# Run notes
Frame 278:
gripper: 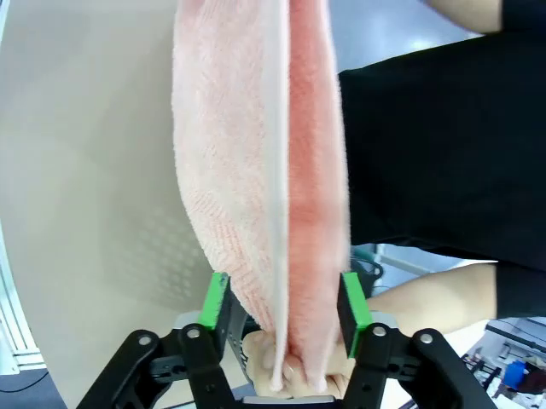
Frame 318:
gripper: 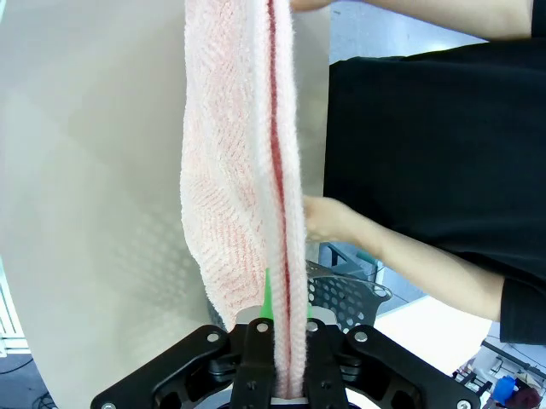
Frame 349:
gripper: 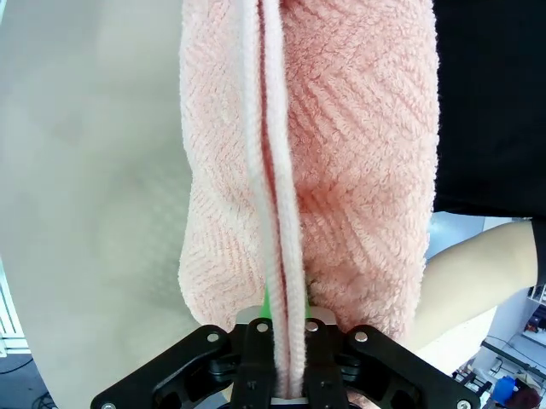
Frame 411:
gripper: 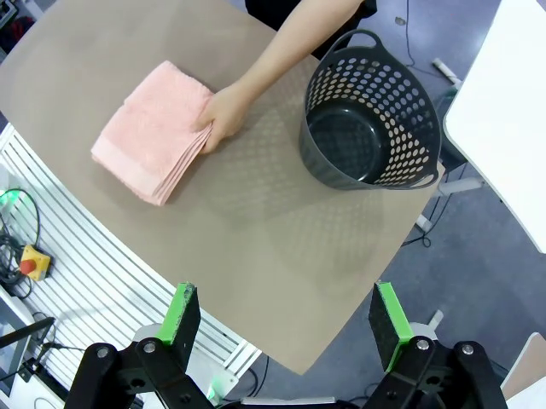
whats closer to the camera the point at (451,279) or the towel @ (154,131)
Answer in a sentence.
Comparing how far the point at (451,279) and the towel @ (154,131) are from the camera, the nearer is the towel @ (154,131).
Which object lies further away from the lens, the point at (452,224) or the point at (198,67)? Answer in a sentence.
Of the point at (452,224) and the point at (198,67), the one with the larger depth is the point at (452,224).
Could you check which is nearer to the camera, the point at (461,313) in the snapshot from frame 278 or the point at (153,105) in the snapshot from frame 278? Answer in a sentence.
Of the point at (461,313) in the snapshot from frame 278 and the point at (153,105) in the snapshot from frame 278, the lower depth value goes to the point at (461,313) in the snapshot from frame 278.
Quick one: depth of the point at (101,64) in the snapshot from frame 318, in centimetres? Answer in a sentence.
The estimated depth of the point at (101,64) in the snapshot from frame 318 from the camera is 37.6cm.
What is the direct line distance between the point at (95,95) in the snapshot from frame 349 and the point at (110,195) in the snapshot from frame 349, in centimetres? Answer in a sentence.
Going straight from the point at (95,95) in the snapshot from frame 349 to the point at (110,195) in the snapshot from frame 349 covers 15.6cm.
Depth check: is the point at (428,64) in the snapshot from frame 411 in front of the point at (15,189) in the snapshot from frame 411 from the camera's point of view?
No.
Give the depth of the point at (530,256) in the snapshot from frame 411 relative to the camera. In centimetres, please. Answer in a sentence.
The point at (530,256) in the snapshot from frame 411 sits 169.1cm from the camera.
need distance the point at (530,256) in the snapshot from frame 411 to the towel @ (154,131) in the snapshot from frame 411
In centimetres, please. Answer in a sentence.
Measured point to point, the point at (530,256) in the snapshot from frame 411 and the towel @ (154,131) in the snapshot from frame 411 are 244.6cm apart.
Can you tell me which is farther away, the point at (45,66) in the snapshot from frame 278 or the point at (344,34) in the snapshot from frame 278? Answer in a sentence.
Between the point at (45,66) in the snapshot from frame 278 and the point at (344,34) in the snapshot from frame 278, the one lying at greater depth is the point at (344,34) in the snapshot from frame 278.
